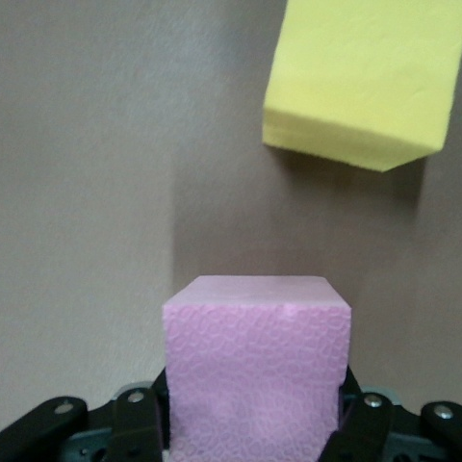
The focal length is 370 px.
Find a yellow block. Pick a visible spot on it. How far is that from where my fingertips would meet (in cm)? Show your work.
Where the fingertips would meet: pixel (260, 376), depth ≈ 16.4 cm
Yellow block: pixel (367, 77), depth ≈ 11.7 cm
Forward = object depth − fingertip depth = 11.7 − 16.4 = -4.7 cm
Right of the fingertips ≈ 3.7 cm
Down from the fingertips ≈ -11.2 cm
Total distance = √(forward² + right² + down²) = √((-4.7)² + 3.7² + (-11.2)²) = 12.7 cm
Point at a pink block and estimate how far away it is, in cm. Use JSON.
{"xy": [256, 370], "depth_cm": 11.7}
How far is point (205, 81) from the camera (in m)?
0.17
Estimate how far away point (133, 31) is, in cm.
16.6
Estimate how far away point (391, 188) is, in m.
0.18
